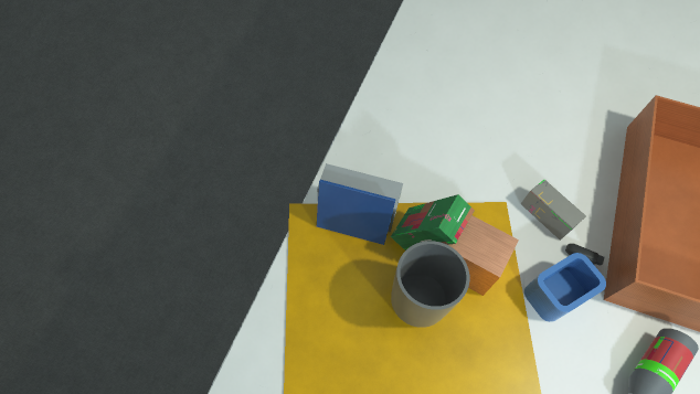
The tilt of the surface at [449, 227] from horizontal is 31 degrees.
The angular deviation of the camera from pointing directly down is 29 degrees.
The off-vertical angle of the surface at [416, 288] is 90 degrees.
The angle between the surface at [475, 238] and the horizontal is 0 degrees.
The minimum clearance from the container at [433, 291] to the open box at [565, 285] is 104 millimetres.
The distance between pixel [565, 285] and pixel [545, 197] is 125 millimetres.
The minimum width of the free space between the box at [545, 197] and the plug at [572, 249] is 11 millimetres.
